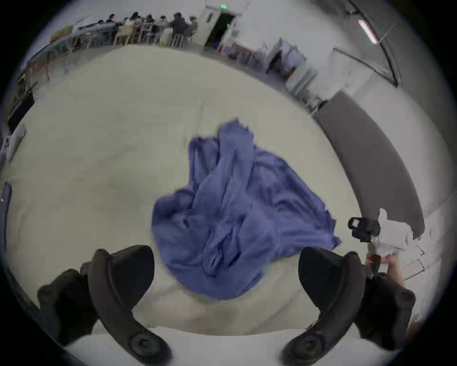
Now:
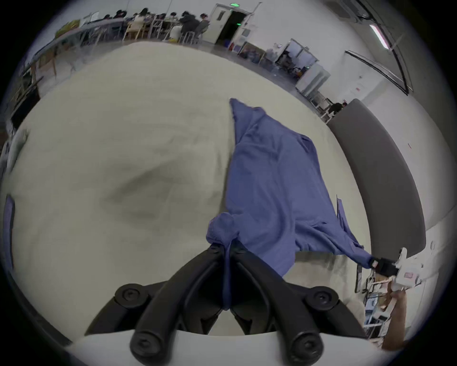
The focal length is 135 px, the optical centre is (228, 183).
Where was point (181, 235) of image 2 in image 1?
[138, 205]
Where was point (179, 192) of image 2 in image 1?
[141, 169]
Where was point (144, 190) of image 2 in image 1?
[112, 168]
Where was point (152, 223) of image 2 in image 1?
[115, 194]
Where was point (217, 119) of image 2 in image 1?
[186, 109]
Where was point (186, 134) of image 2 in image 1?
[154, 123]
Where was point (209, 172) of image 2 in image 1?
[170, 152]
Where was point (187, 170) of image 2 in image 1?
[150, 151]
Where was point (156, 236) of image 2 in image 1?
[116, 205]
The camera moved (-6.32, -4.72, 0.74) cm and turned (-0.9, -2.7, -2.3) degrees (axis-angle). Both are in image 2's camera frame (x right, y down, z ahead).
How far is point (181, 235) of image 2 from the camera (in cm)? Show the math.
In image 1: (138, 205)
Lens distortion: too large to triangulate
Depth by eye ≈ 17.3 cm
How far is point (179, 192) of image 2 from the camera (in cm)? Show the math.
In image 1: (141, 169)
Lens distortion: too large to triangulate
Depth by eye ≈ 19.9 cm
